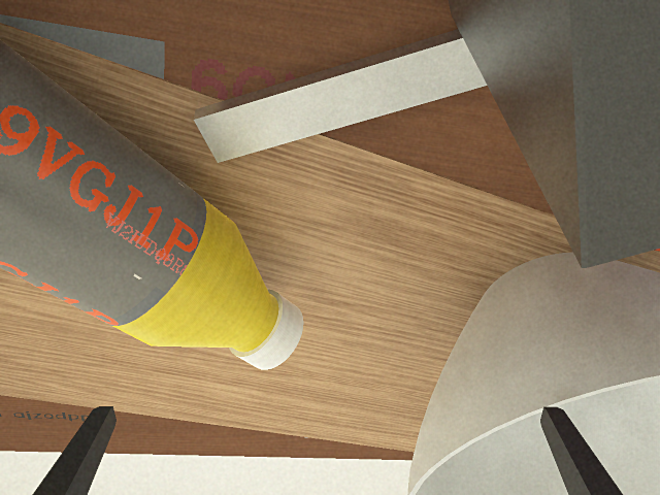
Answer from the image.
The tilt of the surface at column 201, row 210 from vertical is 6°.
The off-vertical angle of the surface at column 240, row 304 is 36°.
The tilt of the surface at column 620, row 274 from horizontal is 57°.
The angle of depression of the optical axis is 44°.
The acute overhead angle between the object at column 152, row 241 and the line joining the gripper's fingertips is 53°.
